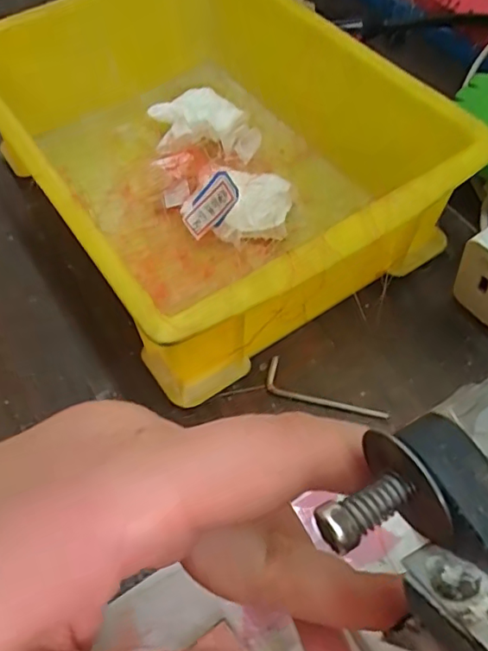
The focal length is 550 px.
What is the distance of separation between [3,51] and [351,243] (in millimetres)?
226

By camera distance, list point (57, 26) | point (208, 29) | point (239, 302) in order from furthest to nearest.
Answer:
point (208, 29) > point (57, 26) > point (239, 302)

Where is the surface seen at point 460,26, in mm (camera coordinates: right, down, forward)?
(149, -206, 387)

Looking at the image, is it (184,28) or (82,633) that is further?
(184,28)

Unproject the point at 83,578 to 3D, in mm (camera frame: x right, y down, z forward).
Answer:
(-31, 49, 103)

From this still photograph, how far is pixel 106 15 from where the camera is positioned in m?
0.31

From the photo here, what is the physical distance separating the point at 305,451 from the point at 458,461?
3.0 centimetres

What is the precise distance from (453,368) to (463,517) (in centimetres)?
18.3

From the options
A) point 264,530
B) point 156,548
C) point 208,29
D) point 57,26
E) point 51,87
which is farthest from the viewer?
point 208,29

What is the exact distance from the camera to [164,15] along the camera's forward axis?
34.7cm

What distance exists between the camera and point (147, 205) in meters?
0.32

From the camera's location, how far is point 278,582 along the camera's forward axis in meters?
0.13

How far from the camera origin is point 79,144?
35.9 centimetres

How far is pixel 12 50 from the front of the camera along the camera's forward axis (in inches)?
11.70

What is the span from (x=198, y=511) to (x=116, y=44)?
31.4 cm

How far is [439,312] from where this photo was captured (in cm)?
28.8

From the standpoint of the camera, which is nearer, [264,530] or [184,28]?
[264,530]

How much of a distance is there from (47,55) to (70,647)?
309 millimetres

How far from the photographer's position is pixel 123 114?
0.37m

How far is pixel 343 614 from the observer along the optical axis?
13.4cm

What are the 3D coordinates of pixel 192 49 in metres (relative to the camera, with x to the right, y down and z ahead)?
(-0.037, -0.193, 0.383)

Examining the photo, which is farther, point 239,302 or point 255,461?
point 239,302

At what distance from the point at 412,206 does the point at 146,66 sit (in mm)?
233
